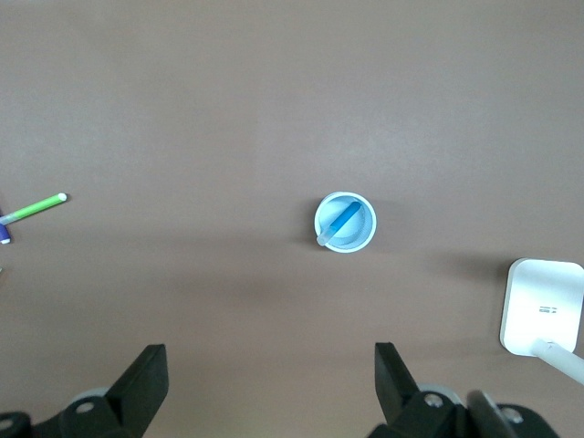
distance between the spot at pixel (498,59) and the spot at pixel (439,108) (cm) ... 12
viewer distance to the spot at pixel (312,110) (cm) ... 60
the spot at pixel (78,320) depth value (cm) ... 66
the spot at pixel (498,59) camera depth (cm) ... 57
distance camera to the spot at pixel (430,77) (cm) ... 58
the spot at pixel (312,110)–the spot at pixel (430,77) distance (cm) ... 20
